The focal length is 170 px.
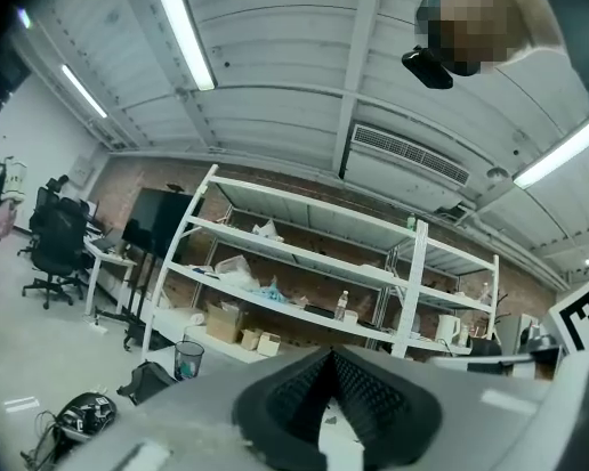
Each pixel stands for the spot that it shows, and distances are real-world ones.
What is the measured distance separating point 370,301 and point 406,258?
0.622m

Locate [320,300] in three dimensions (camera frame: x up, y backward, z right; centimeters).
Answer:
(-65.1, -163.1, 24.7)

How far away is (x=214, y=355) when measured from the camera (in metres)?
1.472

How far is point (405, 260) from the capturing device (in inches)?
63.30

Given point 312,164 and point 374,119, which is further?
point 312,164

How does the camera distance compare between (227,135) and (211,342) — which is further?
(227,135)

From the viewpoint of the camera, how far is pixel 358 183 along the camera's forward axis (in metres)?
1.860

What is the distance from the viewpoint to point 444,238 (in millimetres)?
1690

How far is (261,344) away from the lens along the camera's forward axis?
1075 millimetres

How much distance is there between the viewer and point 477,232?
1.406 metres

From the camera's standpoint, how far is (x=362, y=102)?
1305 mm

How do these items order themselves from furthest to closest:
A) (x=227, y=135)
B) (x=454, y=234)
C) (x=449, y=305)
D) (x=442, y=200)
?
(x=227, y=135) → (x=454, y=234) → (x=442, y=200) → (x=449, y=305)

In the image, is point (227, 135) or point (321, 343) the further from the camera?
point (227, 135)

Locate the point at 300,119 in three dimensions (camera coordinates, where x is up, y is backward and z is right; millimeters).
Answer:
(1274, -1745, 32)

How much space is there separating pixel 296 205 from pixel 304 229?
437 mm

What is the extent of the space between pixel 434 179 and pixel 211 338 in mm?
2410

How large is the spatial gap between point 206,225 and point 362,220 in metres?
1.219

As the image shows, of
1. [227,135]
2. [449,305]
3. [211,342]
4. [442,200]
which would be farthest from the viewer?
[227,135]

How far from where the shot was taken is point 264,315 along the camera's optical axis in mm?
1640

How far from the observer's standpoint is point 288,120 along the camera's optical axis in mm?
1811

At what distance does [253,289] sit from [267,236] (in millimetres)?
428

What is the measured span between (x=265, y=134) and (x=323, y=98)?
936 mm

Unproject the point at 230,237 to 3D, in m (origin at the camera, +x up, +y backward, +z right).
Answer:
(-0.014, -1.611, -0.604)
